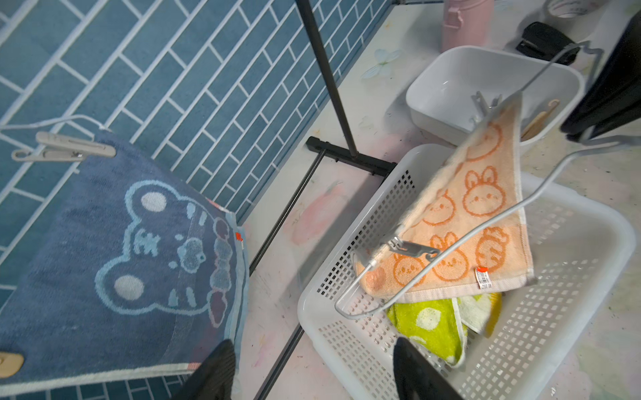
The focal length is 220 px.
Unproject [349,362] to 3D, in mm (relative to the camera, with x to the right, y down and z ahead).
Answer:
(50, 194, 312)

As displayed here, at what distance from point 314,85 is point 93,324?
0.646 meters

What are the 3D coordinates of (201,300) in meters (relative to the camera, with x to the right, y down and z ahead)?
(-0.146, 0.105, 0.291)

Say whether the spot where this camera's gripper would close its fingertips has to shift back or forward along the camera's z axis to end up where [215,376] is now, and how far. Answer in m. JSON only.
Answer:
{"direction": "back", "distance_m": 0.022}

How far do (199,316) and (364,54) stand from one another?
2.461 feet

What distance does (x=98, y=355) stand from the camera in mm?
192

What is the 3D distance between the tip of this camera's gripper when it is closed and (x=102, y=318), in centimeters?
22.5

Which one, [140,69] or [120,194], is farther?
[140,69]

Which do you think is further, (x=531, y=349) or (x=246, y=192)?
(x=246, y=192)

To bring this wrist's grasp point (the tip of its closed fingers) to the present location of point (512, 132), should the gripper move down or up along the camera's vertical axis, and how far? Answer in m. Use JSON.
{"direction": "up", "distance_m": 0.128}

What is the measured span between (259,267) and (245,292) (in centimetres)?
16.0

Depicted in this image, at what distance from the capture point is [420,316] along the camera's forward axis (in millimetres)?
342

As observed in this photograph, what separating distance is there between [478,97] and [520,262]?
1.162ft

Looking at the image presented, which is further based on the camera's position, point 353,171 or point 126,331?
point 353,171

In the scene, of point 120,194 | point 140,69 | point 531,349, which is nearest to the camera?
point 120,194

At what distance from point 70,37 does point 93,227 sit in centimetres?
26.6

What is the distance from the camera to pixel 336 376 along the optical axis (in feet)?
0.961

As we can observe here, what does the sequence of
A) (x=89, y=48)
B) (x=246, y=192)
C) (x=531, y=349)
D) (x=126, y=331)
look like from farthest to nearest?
1. (x=246, y=192)
2. (x=89, y=48)
3. (x=531, y=349)
4. (x=126, y=331)

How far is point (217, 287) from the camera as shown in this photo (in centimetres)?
32.0

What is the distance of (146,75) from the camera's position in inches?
14.53

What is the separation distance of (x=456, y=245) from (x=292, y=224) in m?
0.355

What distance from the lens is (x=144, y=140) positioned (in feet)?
1.297

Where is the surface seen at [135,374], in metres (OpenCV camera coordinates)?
(-0.165, 0.140, 0.208)

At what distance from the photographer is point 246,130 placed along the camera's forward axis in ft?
1.763

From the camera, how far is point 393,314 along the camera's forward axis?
0.357 m

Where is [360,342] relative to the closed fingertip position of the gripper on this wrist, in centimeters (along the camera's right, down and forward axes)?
(7.8, 14.9, 27.7)

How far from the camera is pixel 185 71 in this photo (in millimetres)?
405
